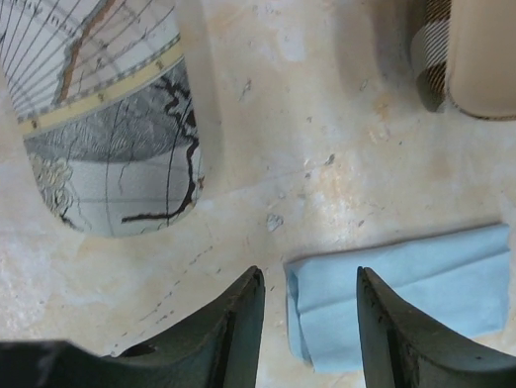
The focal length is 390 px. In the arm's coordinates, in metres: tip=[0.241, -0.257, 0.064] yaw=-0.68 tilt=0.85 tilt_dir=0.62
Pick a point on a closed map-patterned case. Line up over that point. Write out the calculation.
Closed map-patterned case: pixel (106, 109)
Spot straight below the gripper: (283, 260)
Gap right in the image ≈ -0.072 m
Gap up in the image ≈ 0.063 m
Image right, in the arm's axes = (cos(yaw), sin(yaw)) = (cos(-0.68), sin(-0.68)) = (0.778, -0.629)
Image up, in the arm's axes = (-sin(yaw), cos(yaw)) = (0.629, 0.778)
Move = gap right × image right + gap up × image up = -0.072 × (0.778, -0.629) + 0.063 × (0.629, 0.778) = (-0.016, 0.094) m
Target = tip + move = (0.241, -0.257) + (-0.016, 0.094) = (0.225, -0.163) m
Length of the move = √((-0.016)² + 0.094²) = 0.095 m
Lined up already (within 0.02 m)? 0.095 ≥ 0.02, so no
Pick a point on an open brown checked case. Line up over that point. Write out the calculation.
Open brown checked case: pixel (511, 49)
Spot straight below the gripper: (283, 260)
Gap right in the image ≈ 0.110 m
Gap up in the image ≈ 0.104 m
Image right, in the arm's axes = (cos(yaw), sin(yaw)) = (cos(-0.68), sin(-0.68)) = (0.778, -0.629)
Image up, in the arm's axes = (-sin(yaw), cos(yaw)) = (0.629, 0.778)
Move = gap right × image right + gap up × image up = 0.110 × (0.778, -0.629) + 0.104 × (0.629, 0.778) = (0.151, 0.012) m
Target = tip + move = (0.241, -0.257) + (0.151, 0.012) = (0.392, -0.245) m
Length of the move = √(0.151² + 0.012²) = 0.151 m
Lined up already (within 0.02 m)? 0.151 ≥ 0.02, so no
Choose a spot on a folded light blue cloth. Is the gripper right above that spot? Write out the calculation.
Folded light blue cloth: pixel (412, 287)
Spot straight below the gripper: (283, 260)
Gap right in the image ≈ 0.076 m
Gap up in the image ≈ -0.019 m
Image right, in the arm's axes = (cos(yaw), sin(yaw)) = (cos(-0.68), sin(-0.68)) = (0.778, -0.629)
Image up, in the arm's axes = (-sin(yaw), cos(yaw)) = (0.629, 0.778)
Move = gap right × image right + gap up × image up = 0.076 × (0.778, -0.629) + (-0.019) × (0.629, 0.778) = (0.047, -0.063) m
Target = tip + move = (0.241, -0.257) + (0.047, -0.063) = (0.288, -0.320) m
Length of the move = √(0.047² + (-0.063)²) = 0.079 m
Lined up (within 0.02 m)? 0.079 ≥ 0.02, so no
